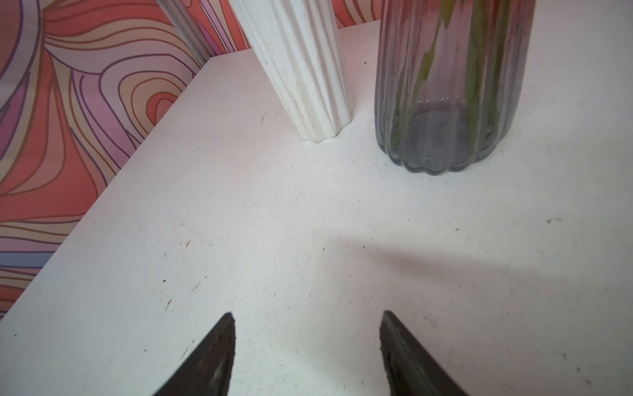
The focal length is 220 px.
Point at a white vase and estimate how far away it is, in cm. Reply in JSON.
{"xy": [291, 30], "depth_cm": 17.6}
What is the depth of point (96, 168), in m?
0.471
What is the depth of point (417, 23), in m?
0.122
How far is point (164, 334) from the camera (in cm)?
22.2
